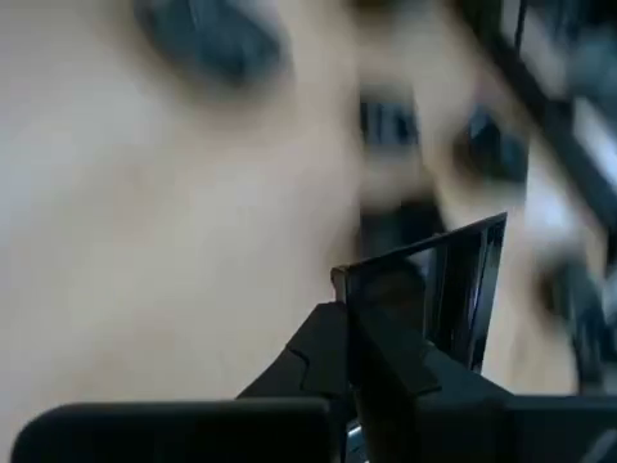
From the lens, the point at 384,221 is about 329 millimetres away.
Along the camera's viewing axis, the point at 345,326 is 85 millimetres out.
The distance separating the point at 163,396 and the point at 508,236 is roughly 358 millimetres.
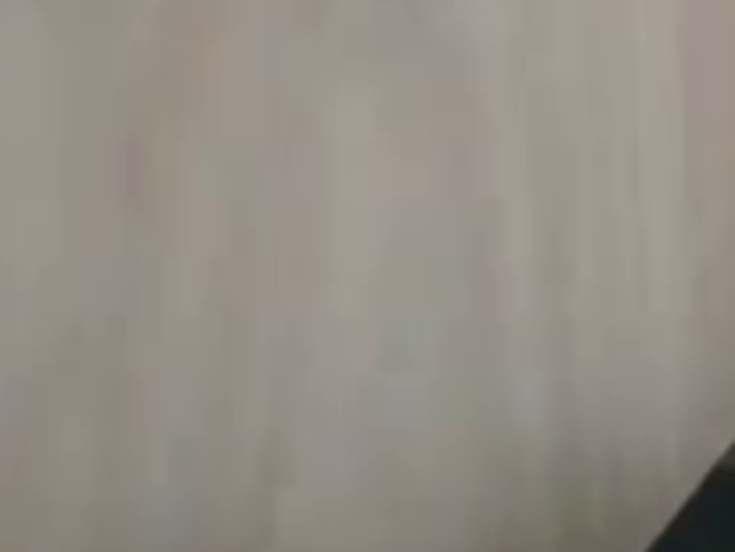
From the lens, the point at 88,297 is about 125 millimetres away.
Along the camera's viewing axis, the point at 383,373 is 128 millimetres out.
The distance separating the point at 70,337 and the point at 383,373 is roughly 30 millimetres.
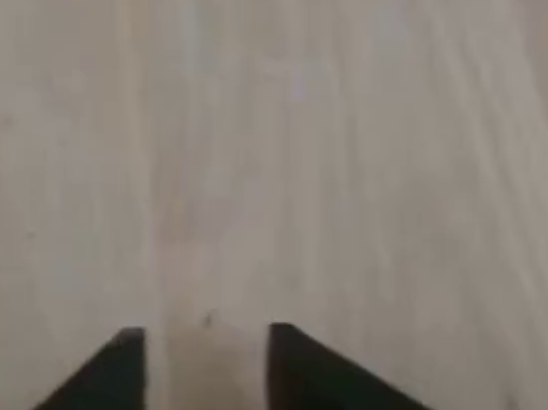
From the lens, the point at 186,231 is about 138 millimetres away.
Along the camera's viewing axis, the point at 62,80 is 143 millimetres out.
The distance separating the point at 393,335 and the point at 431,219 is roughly 28 millimetres.
